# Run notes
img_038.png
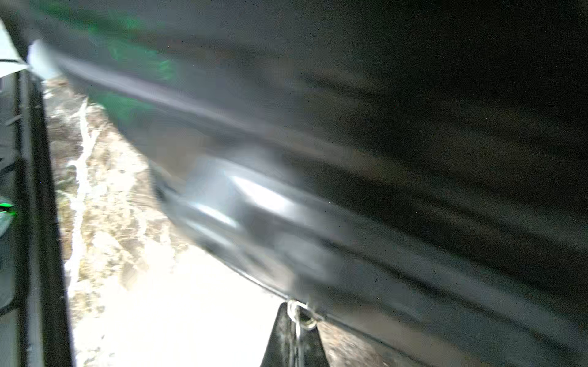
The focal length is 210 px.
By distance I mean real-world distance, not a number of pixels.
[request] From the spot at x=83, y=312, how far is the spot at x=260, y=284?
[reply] 0.161 m
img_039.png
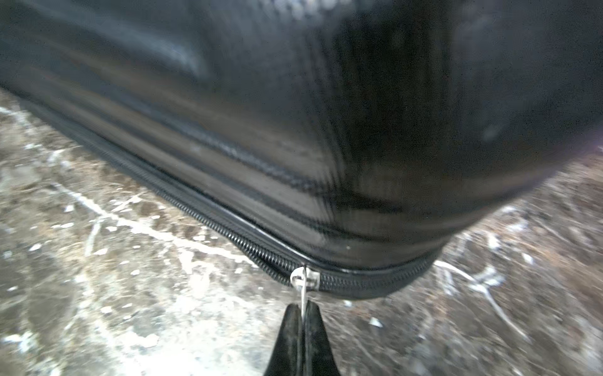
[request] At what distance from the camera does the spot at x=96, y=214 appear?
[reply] 0.231 m
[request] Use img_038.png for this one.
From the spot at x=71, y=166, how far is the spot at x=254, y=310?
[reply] 0.285 m
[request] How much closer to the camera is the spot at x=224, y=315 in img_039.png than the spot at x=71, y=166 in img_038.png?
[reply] 0.071 m
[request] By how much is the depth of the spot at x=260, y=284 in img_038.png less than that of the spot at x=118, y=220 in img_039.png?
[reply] 0.042 m
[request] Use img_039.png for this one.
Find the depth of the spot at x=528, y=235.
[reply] 0.216 m
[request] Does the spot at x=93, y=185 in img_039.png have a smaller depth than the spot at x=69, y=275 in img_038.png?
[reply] No
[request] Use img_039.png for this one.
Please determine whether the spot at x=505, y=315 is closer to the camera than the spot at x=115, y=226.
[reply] Yes
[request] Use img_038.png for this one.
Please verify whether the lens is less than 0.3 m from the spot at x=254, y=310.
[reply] Yes
